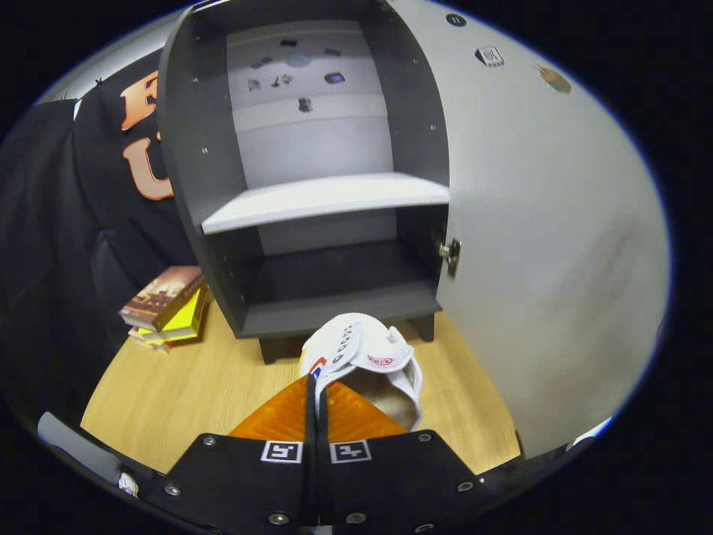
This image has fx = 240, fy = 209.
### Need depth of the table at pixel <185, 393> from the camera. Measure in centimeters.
31.0 cm

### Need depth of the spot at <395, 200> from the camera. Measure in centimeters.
29.3 cm

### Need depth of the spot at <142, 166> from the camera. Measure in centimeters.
49.1 cm

